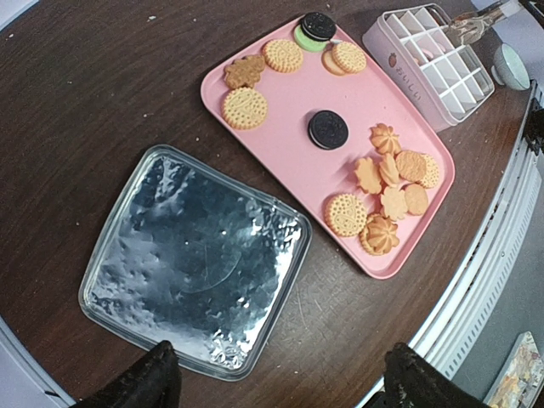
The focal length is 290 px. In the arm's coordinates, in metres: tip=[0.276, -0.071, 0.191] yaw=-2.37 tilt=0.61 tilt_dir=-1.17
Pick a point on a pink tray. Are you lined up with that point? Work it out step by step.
Pink tray: pixel (365, 98)
Where the gripper would land if lowered straight down: (235, 292)
Error right in the image ≈ 0.156 m
Error up in the image ≈ 0.233 m
Image right, in the arm's axes = (cos(yaw), sin(yaw)) = (cos(-2.37), sin(-2.37)) = (-0.717, -0.697)
Image up, in the arm's axes = (-sin(yaw), cos(yaw)) = (0.697, -0.717)
Move = error right * image right + error up * image up = 0.156 * (-0.717, -0.697) + 0.233 * (0.697, -0.717) = (0.051, -0.276) m
New position = tip + move = (0.276, -0.071) + (0.051, -0.276) = (0.327, -0.347) m
Length of the move = sqrt(0.051^2 + (-0.276)^2) = 0.281 m
Lined up (within 0.02 m)? 0.281 >= 0.02, so no
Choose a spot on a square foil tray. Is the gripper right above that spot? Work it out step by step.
Square foil tray: pixel (199, 254)
Where the gripper would land if lowered straight down: (235, 292)
Error right in the image ≈ -0.035 m
Error up in the image ≈ 0.037 m
Image right, in the arm's axes = (cos(yaw), sin(yaw)) = (cos(-2.37), sin(-2.37)) = (-0.717, -0.697)
Image up, in the arm's axes = (-sin(yaw), cos(yaw)) = (0.697, -0.717)
Move = error right * image right + error up * image up = -0.035 * (-0.717, -0.697) + 0.037 * (0.697, -0.717) = (0.051, -0.002) m
New position = tip + move = (0.276, -0.071) + (0.051, -0.002) = (0.327, -0.073) m
Length of the move = sqrt(0.051^2 + (-0.002)^2) = 0.051 m
Lined up (within 0.02 m)? 0.051 >= 0.02, so no
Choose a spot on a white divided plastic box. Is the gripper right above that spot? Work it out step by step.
White divided plastic box: pixel (443, 76)
Where the gripper would land if lowered straight down: (235, 292)
Error right in the image ≈ 0.283 m
Error up in the image ≈ 0.290 m
Image right, in the arm's axes = (cos(yaw), sin(yaw)) = (cos(-2.37), sin(-2.37)) = (-0.717, -0.697)
Image up, in the arm's axes = (-sin(yaw), cos(yaw)) = (0.697, -0.717)
Move = error right * image right + error up * image up = 0.283 * (-0.717, -0.697) + 0.290 * (0.697, -0.717) = (-0.001, -0.405) m
New position = tip + move = (0.276, -0.071) + (-0.001, -0.405) = (0.275, -0.476) m
Length of the move = sqrt((-0.001)^2 + (-0.405)^2) = 0.405 m
Lined up (within 0.02 m)? 0.405 >= 0.02, so no
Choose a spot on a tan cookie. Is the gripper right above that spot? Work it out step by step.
Tan cookie: pixel (244, 104)
Where the gripper would land if lowered straight down: (235, 292)
Error right in the image ≈ 0.001 m
Error up in the image ≈ 0.190 m
Image right, in the arm's axes = (cos(yaw), sin(yaw)) = (cos(-2.37), sin(-2.37)) = (-0.717, -0.697)
Image up, in the arm's axes = (-sin(yaw), cos(yaw)) = (0.697, -0.717)
Move = error right * image right + error up * image up = 0.001 * (-0.717, -0.697) + 0.190 * (0.697, -0.717) = (0.132, -0.137) m
New position = tip + move = (0.276, -0.071) + (0.132, -0.137) = (0.408, -0.208) m
Length of the move = sqrt(0.132^2 + (-0.137)^2) = 0.190 m
Lined up (within 0.02 m)? 0.190 >= 0.02, so no
